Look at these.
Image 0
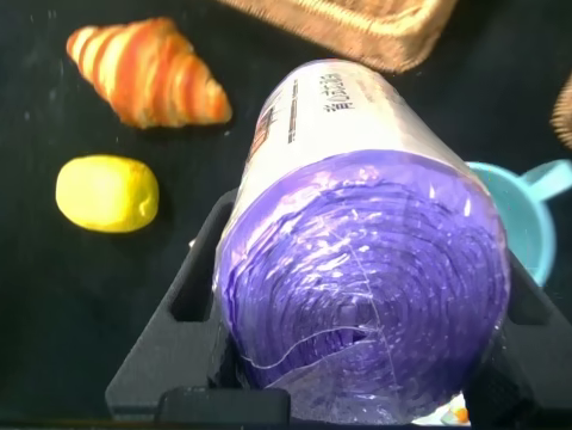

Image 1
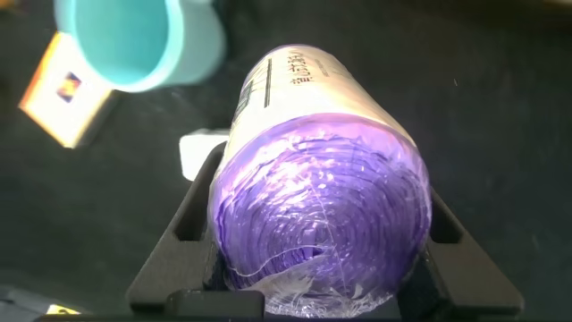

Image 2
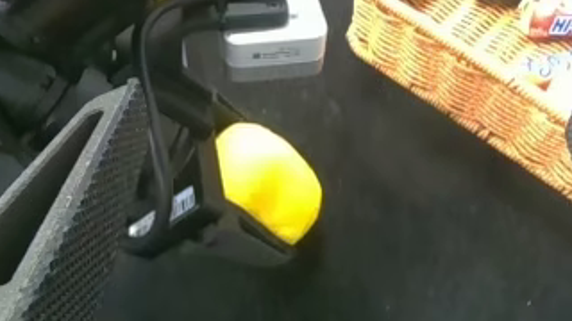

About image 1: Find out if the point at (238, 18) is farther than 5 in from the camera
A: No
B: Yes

B

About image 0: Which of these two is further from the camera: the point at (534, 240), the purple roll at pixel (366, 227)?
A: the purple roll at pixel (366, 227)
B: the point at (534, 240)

B

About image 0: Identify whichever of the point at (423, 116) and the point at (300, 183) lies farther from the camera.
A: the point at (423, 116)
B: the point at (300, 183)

A

